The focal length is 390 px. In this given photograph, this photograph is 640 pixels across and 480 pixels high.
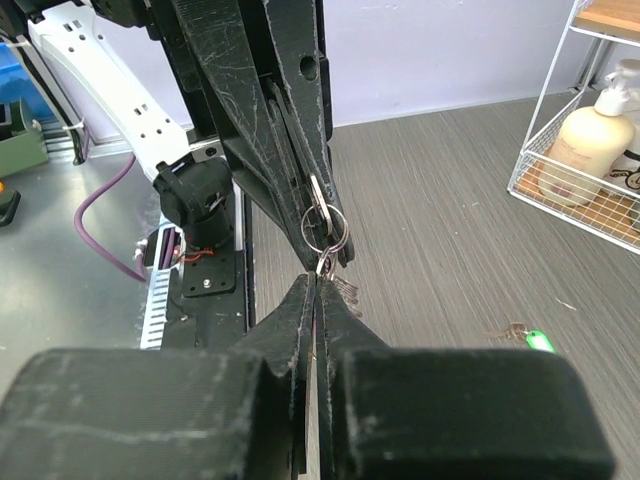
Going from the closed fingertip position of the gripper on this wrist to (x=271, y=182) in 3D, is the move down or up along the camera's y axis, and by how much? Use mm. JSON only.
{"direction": "up", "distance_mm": 42}

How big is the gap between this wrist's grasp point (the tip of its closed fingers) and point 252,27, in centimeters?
10.4

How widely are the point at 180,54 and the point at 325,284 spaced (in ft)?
0.367

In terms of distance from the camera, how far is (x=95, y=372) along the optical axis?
0.033m

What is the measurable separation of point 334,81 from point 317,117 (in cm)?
62.3

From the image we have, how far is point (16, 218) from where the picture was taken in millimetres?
632

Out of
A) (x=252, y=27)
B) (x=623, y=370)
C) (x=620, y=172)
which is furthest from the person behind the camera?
(x=620, y=172)

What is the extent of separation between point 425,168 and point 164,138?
39.7cm

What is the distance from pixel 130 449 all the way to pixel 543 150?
683 mm

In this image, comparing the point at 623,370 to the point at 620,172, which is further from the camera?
the point at 620,172

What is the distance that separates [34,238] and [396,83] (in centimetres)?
67.8

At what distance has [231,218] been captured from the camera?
0.585 metres

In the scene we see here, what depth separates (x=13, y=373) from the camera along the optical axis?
457 millimetres

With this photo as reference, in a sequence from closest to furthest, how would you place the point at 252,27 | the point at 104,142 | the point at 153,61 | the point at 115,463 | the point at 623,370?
1. the point at 115,463
2. the point at 252,27
3. the point at 623,370
4. the point at 153,61
5. the point at 104,142

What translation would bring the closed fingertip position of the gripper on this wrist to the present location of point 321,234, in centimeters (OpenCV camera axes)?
(0.3, -2.0, 1.4)

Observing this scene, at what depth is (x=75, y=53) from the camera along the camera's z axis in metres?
0.402

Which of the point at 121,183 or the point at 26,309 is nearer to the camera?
the point at 26,309

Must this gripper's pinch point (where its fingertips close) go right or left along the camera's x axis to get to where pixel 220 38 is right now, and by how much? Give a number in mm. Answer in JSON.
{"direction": "left", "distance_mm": 34}

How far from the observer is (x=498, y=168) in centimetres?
62.1

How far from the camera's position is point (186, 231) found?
0.515 meters

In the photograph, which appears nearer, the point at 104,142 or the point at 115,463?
the point at 115,463

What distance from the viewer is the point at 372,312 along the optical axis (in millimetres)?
476

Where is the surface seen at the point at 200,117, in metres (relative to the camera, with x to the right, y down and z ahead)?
(-0.061, -0.062, 0.197)

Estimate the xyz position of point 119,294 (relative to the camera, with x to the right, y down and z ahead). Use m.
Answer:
(-0.270, 0.073, 0.520)

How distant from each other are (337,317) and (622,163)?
0.573 meters

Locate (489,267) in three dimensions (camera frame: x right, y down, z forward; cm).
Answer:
(21.6, 3.6, 50.3)

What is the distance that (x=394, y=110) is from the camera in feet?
2.613
